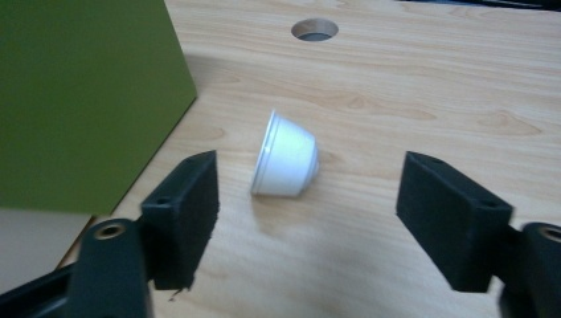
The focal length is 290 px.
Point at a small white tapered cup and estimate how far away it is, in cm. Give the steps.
Pixel: (287, 167)
Endpoints: (279, 195), (298, 127)
Span in pixels = sqrt((298 - 279)^2 + (195 - 127)^2) = 71 px
Physical span ≈ 4.1 cm
Depth = focal length * physical span / span in pixels = 290 * 4.1 / 71 = 16.7 cm
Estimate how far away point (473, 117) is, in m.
0.209
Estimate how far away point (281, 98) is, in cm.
23.8
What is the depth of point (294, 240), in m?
0.161
